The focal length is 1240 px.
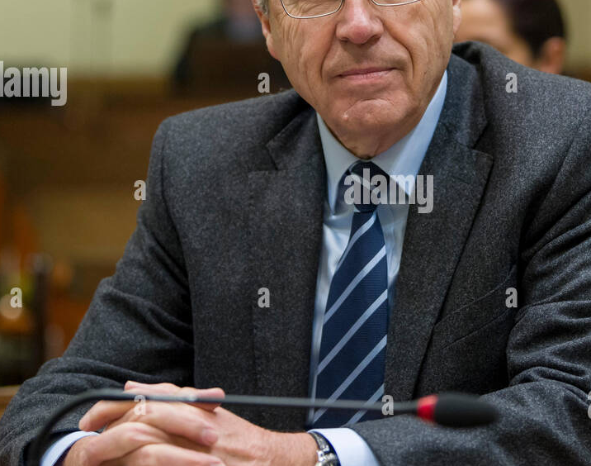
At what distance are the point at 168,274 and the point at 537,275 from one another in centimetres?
54

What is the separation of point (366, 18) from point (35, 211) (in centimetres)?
555

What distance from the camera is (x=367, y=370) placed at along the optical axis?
5.22 feet

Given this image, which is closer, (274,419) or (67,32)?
(274,419)

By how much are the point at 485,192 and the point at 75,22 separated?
6.79 meters

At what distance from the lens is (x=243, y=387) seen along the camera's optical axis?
1.68 meters

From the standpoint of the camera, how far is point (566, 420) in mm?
1332

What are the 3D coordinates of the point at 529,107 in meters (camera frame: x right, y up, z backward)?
(0.31, 0.16, -1.62)

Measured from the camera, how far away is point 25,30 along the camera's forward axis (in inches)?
319

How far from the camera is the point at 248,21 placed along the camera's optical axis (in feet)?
21.8

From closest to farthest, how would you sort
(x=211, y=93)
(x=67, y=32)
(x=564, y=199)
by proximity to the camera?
(x=564, y=199), (x=211, y=93), (x=67, y=32)

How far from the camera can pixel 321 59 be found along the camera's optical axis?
5.37 feet

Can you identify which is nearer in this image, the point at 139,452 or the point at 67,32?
the point at 139,452

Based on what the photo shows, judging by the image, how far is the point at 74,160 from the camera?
680 centimetres

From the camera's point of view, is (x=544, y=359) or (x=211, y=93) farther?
(x=211, y=93)

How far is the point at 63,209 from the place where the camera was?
272 inches

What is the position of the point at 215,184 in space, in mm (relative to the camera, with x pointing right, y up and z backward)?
(-111, 68, -1759)

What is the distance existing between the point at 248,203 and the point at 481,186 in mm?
333

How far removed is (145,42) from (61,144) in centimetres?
155

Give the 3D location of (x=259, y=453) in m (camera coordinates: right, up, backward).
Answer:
(-0.04, -0.22, -1.28)

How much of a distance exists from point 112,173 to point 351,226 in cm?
519

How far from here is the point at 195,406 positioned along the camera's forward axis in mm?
1311

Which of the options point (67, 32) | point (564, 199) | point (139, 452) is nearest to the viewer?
point (139, 452)
